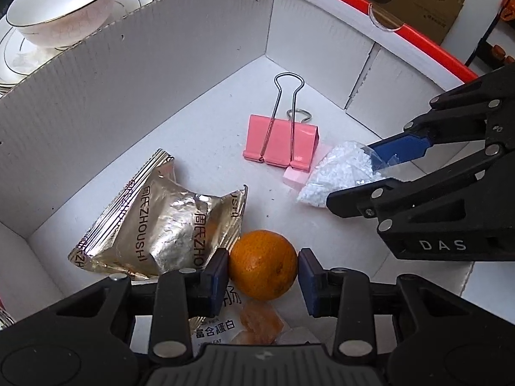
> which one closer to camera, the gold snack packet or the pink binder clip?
The gold snack packet.
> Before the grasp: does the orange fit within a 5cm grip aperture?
Yes.
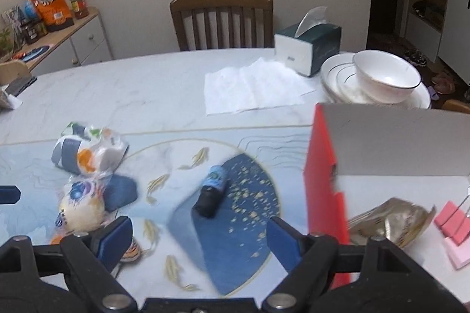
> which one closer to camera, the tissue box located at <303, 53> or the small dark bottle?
The small dark bottle.
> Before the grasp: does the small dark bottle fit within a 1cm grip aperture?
No.
